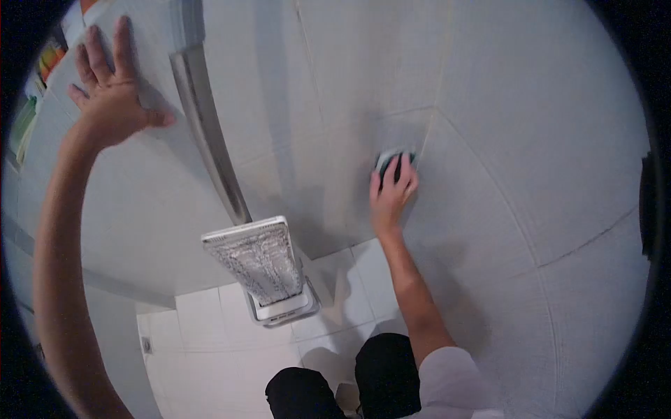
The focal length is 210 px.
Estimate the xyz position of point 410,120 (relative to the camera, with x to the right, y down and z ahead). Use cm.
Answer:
(13.3, -14.0, 31.5)

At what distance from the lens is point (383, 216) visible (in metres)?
0.397

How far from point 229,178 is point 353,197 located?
35.7 centimetres

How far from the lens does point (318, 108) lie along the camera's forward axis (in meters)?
0.249

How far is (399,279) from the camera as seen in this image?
1.238 ft

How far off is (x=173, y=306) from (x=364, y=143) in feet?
3.652

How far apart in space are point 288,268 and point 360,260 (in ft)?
1.684

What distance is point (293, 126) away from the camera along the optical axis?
0.264 metres

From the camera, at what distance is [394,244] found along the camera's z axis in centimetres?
39.8

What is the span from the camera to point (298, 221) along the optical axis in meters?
0.484

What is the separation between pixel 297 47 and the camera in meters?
0.178

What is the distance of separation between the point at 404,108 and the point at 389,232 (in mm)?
228

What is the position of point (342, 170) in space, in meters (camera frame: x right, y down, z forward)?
(0.023, -0.064, 0.383)

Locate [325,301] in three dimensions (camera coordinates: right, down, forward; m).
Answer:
(-0.016, 0.349, 0.725)

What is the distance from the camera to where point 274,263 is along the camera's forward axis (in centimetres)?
28.3

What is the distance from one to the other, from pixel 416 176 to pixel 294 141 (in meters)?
0.242

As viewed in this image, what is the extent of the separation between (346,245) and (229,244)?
621 mm

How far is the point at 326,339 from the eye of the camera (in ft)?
2.158
